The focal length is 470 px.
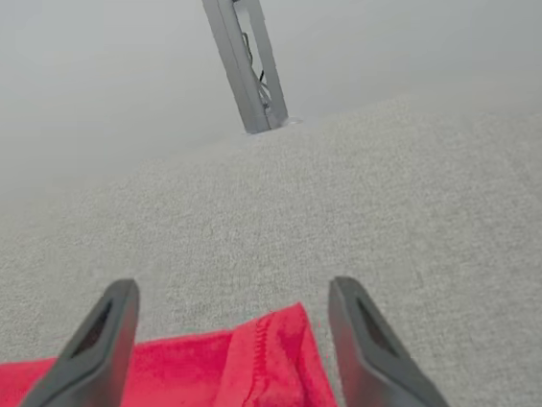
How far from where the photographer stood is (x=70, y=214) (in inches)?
14.61

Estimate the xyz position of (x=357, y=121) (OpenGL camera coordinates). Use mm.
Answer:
(67, 65, -393)

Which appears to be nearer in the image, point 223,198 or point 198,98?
point 223,198

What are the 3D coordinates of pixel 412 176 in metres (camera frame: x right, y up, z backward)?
(0.082, 0.016, -0.290)

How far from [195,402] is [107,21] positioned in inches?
24.26

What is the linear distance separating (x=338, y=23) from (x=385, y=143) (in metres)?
0.386

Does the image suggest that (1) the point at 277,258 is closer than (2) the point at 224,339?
No

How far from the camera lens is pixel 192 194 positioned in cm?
34.5

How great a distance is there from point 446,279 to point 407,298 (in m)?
0.020

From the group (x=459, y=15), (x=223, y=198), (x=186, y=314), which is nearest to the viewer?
(x=186, y=314)

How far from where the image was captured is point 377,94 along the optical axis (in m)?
0.720

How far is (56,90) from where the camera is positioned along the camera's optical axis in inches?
27.88

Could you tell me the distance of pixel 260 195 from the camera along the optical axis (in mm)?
314

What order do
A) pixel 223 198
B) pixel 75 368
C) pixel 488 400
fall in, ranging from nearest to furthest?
pixel 75 368 < pixel 488 400 < pixel 223 198

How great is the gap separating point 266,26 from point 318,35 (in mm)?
73

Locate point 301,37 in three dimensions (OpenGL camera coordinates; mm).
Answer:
(39, 227, -680)

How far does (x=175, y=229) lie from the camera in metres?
0.303

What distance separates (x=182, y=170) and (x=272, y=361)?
0.843ft

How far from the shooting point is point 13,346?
9.65 inches

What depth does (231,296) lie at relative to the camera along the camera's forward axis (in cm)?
23.5

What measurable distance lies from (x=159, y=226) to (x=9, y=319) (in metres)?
0.110

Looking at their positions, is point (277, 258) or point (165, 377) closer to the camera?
point (165, 377)

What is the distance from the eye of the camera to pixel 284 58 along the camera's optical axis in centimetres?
69.6
